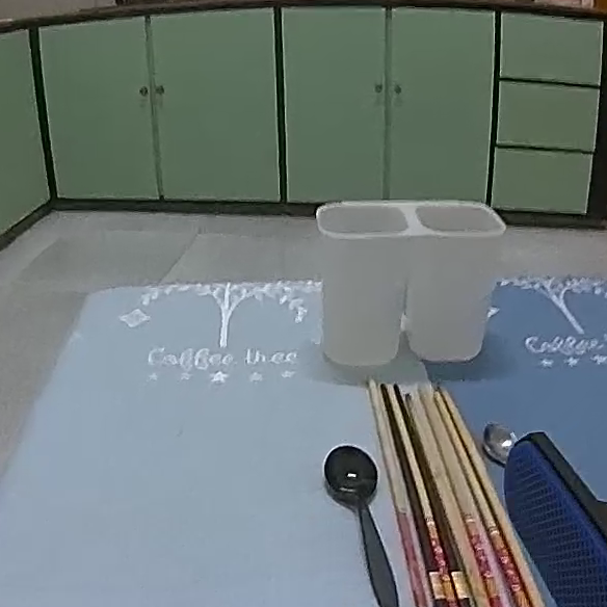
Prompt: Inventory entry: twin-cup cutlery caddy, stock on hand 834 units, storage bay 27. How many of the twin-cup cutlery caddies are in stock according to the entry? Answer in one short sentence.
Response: There are 834 units in stock.

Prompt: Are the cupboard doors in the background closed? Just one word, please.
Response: Yes

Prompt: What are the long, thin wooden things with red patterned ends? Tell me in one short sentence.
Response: They are chopsticks.

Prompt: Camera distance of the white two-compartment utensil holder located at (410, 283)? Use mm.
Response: Approximately 511 millimeters

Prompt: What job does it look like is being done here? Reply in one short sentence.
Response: It looks like utensils are being sorted into a holder.

